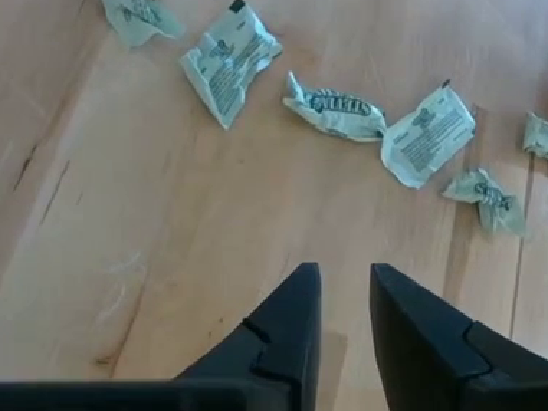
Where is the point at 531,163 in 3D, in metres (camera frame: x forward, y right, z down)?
(0.252, 0.144, -0.024)

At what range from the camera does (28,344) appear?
0.550 ft

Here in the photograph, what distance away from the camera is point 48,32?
0.189m

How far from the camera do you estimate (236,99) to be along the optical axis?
0.660 ft

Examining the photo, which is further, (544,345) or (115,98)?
(544,345)

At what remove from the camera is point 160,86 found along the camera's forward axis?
0.198m

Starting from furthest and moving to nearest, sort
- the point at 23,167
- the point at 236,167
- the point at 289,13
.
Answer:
the point at 289,13 > the point at 236,167 > the point at 23,167

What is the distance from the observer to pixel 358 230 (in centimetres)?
21.3

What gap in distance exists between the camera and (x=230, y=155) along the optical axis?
201 millimetres

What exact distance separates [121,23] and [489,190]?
183 mm

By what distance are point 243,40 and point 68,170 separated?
0.090 meters

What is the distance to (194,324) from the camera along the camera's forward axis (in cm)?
18.5

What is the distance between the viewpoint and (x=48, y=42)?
188mm

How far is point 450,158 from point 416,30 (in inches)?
2.80

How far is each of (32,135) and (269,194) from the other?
0.304ft

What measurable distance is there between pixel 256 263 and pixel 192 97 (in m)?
0.075

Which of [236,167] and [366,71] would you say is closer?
[236,167]

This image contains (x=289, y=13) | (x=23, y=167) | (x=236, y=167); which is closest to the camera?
(x=23, y=167)

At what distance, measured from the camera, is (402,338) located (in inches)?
3.25

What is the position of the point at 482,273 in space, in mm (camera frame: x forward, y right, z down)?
(228, 105, 34)

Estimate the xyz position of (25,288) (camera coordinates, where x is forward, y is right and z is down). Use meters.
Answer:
(0.170, -0.087, 0.029)

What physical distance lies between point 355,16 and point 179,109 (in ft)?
0.341

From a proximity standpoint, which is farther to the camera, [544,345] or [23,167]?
[544,345]
